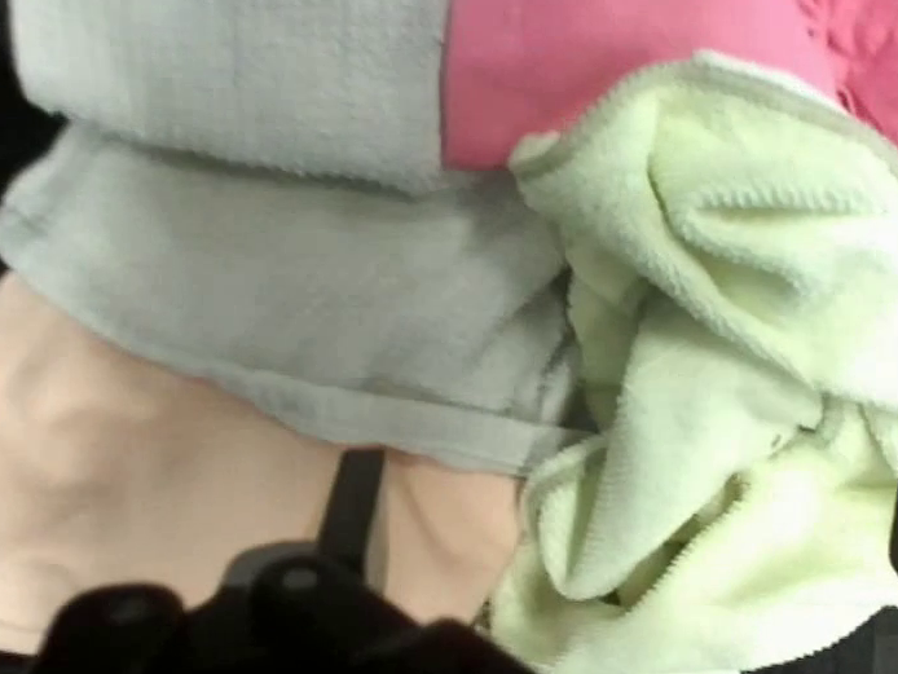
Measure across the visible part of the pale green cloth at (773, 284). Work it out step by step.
True size: about 15.7 cm
Edge pixels: (756, 666), (783, 74)
Size in pixels = sqrt((783 - 756)^2 + (666 - 74)^2) = 593 px
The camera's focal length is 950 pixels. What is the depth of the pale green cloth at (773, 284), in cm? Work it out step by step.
Depth = focal length * true size / size in pixels = 950 * 15.7 / 593 = 25.2 cm
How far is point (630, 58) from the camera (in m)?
0.254
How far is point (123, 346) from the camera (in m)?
0.269
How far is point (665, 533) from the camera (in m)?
0.261
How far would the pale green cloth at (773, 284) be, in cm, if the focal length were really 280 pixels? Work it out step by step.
Depth = focal length * true size / size in pixels = 280 * 15.7 / 593 = 7.4 cm
